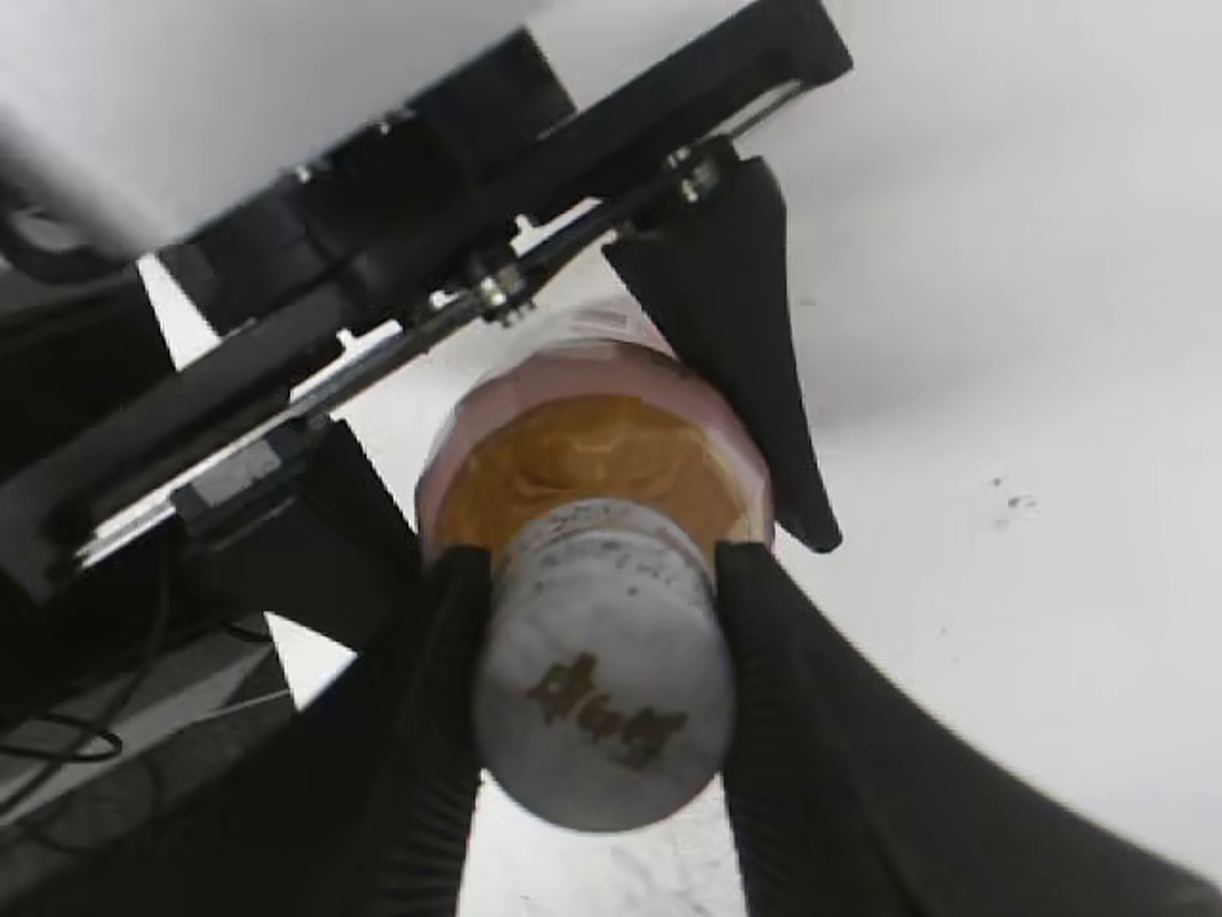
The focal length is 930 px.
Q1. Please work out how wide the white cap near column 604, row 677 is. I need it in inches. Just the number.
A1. 1.0

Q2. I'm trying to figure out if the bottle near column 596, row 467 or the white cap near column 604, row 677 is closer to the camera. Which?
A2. white cap

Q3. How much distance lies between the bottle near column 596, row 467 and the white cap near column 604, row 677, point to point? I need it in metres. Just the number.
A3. 0.042

